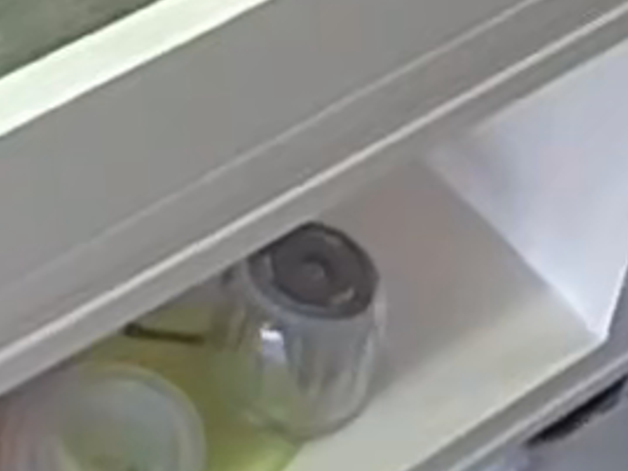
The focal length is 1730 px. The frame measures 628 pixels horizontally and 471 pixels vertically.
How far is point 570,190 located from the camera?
0.951 m

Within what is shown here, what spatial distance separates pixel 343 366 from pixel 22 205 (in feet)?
1.059

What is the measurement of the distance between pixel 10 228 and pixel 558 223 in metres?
0.423

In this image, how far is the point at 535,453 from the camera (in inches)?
53.86

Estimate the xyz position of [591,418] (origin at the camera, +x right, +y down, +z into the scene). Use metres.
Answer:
(0.223, 0.147, 1.386)

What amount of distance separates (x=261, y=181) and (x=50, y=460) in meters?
0.313

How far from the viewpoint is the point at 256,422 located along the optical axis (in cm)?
96.0

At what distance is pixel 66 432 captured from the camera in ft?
3.032

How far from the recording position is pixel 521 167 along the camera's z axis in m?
0.986

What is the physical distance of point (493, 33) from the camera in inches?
27.08

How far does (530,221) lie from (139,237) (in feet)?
1.291

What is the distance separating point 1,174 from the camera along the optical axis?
631 mm

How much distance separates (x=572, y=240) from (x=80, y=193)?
0.392m

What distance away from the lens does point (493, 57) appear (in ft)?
2.274

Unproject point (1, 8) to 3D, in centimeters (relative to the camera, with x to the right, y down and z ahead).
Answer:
(-11.7, -8.5, 65.5)

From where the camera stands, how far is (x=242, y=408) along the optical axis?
95.9 centimetres

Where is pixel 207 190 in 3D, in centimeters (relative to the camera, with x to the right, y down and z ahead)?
(-4.1, -1.7, 66.7)
